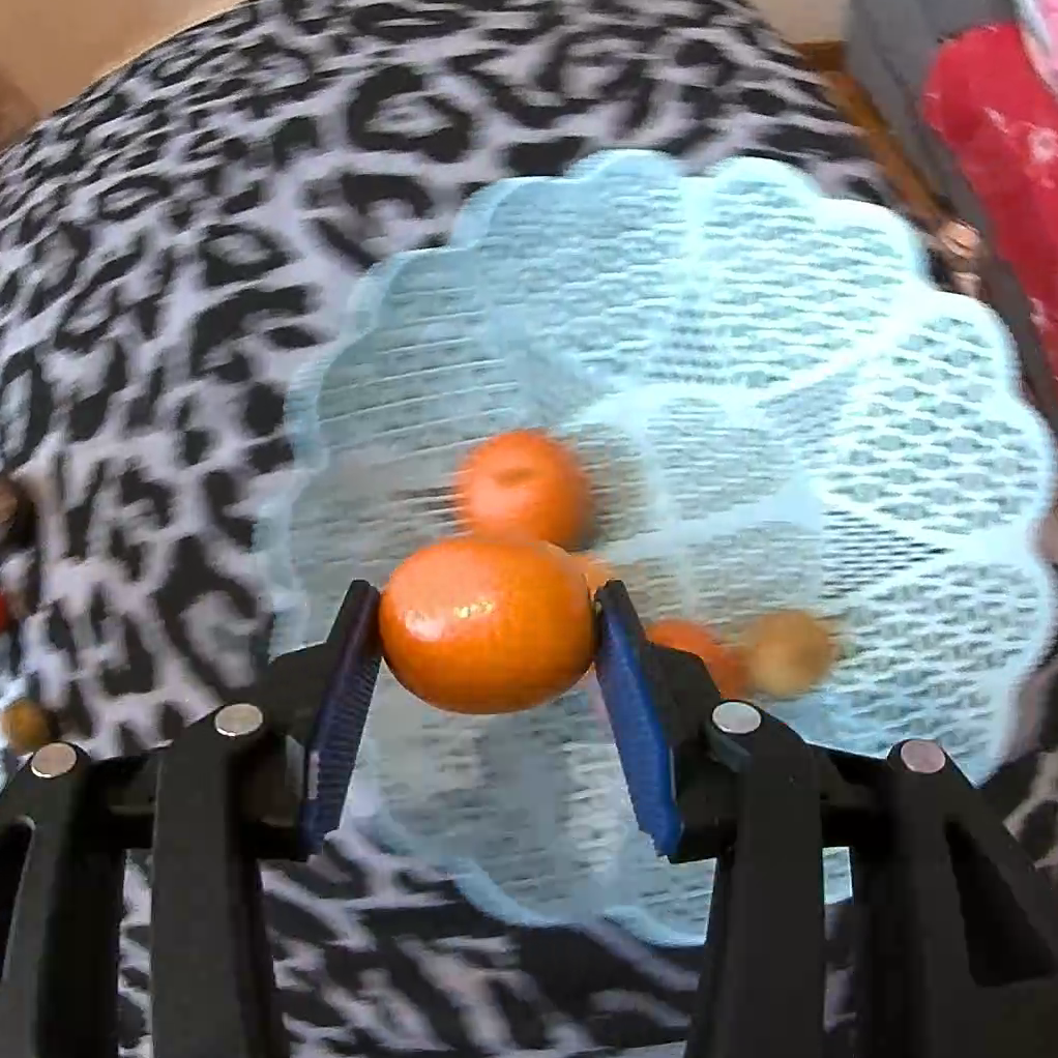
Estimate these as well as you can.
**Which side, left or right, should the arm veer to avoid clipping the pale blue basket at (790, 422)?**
left

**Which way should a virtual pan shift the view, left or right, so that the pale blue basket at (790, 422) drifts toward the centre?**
right

